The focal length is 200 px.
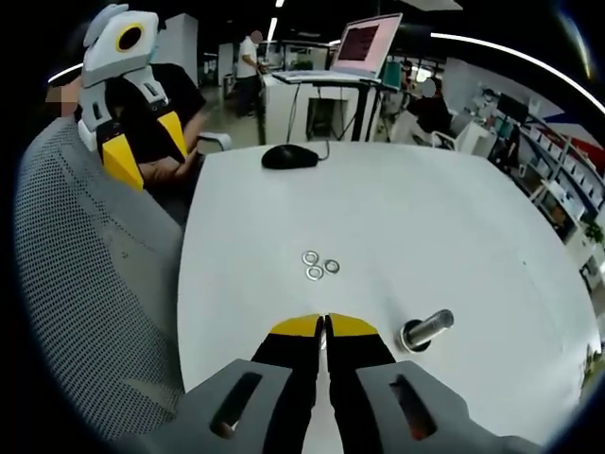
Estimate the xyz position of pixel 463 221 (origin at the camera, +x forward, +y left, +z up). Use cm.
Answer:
(31.9, -28.7, 0.8)

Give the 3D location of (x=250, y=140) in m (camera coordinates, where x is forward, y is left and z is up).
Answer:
(2.232, 0.841, 1.065)

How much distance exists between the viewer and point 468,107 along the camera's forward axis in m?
3.244

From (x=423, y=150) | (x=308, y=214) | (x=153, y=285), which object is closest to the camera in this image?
(x=153, y=285)

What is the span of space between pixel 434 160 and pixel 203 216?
61.4cm

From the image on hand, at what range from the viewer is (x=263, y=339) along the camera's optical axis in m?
0.162

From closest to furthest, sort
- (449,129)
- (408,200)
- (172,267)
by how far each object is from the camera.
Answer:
(172,267) < (408,200) < (449,129)

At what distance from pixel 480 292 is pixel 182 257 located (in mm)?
418

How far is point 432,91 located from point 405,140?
27.22 inches

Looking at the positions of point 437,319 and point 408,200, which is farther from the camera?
point 408,200

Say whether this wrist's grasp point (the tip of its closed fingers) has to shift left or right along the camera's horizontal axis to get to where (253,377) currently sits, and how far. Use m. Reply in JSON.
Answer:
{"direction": "left", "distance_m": 0.032}

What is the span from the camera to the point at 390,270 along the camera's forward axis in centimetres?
23.3

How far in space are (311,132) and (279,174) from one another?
80.16 inches

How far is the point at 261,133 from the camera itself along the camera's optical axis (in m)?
2.381

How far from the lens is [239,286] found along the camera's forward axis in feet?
0.652

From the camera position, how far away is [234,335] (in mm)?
160

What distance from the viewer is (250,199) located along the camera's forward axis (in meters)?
0.301

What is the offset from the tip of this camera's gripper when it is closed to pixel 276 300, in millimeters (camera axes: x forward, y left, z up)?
(66, 55, -22)

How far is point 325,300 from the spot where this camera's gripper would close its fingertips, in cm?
7.5

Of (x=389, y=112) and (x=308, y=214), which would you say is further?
(x=389, y=112)

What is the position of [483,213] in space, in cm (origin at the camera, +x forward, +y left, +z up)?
(35.5, -39.4, 3.0)

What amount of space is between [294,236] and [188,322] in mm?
167

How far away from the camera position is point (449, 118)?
1577 mm

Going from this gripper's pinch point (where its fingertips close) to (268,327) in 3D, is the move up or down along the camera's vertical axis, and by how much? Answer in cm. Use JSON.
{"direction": "down", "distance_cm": 4.3}

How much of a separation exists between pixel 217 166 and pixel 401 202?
368 millimetres

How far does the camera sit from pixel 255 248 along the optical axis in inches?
9.33

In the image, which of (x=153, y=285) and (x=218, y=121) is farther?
(x=218, y=121)
